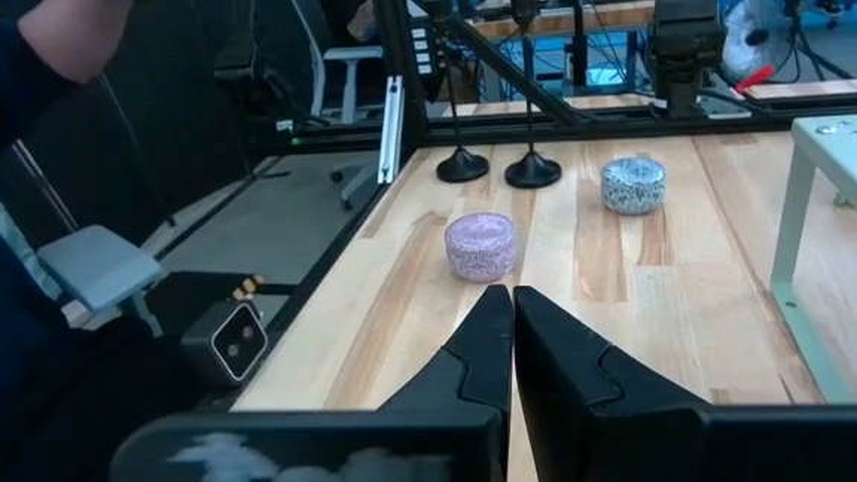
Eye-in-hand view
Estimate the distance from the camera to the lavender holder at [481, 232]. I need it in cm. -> 41.7
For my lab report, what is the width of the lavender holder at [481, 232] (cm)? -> 5.8
